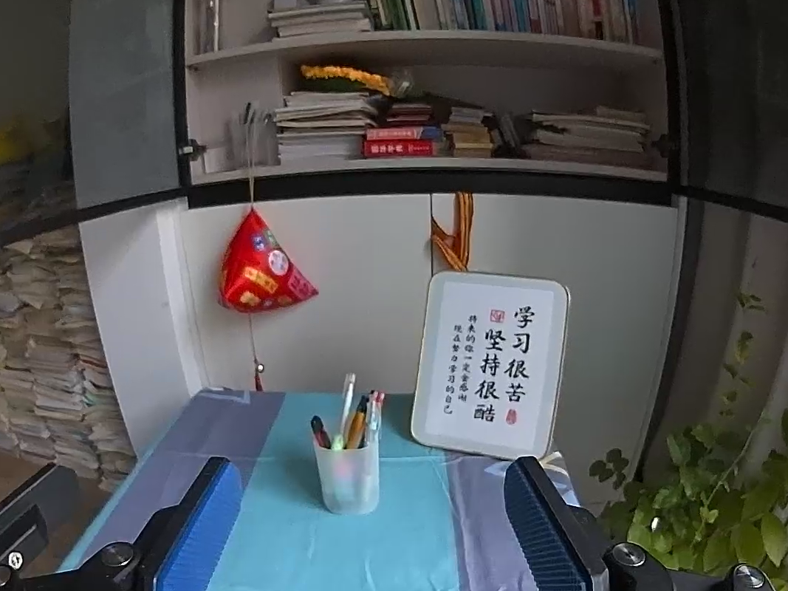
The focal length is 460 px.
[request] If the photo were rotated 90 degrees clockwise, which would be further right: the framed sign or the plant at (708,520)?
[reply] the framed sign
[request] Is the left half of the image free of the plant?
[reply] yes
[request] If this shot were printed on clear film and looked at from the back, would the plant appear on the left or right of the framed sign?
[reply] left
[request] In a Cartesian frame with y pointing up over the image, would subtracting the y of the plant from the y of the framed sign give a negative or positive number?
[reply] positive
